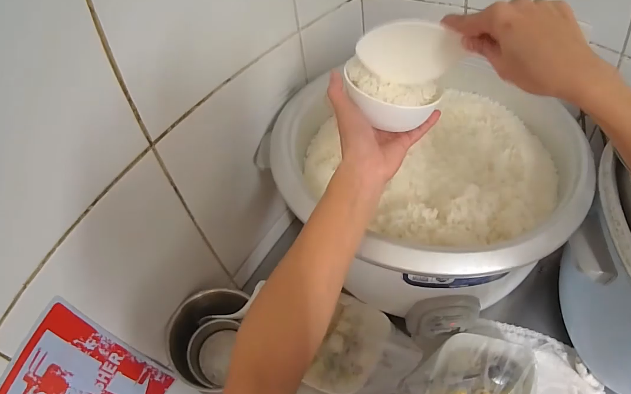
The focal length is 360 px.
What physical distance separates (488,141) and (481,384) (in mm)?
378

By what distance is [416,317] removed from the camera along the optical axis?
0.452m

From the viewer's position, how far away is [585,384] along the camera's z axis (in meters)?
0.400

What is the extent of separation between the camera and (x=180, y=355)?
0.469 m

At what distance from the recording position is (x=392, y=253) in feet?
1.139

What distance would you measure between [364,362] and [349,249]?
252 millimetres

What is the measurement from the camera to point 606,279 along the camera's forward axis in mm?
327

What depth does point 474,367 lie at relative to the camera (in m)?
0.439

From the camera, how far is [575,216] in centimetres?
34.6

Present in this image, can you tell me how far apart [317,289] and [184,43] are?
1.194 ft

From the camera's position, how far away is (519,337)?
1.614 feet

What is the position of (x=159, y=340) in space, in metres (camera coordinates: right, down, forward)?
(-0.243, 0.215, 0.485)

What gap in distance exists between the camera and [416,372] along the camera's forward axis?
0.449 m

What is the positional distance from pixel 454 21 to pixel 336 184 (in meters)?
0.179

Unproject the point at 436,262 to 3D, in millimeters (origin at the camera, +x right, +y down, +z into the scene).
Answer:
(117, 64, 335)

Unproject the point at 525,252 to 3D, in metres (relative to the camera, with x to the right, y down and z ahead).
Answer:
(0.216, 0.057, 0.326)
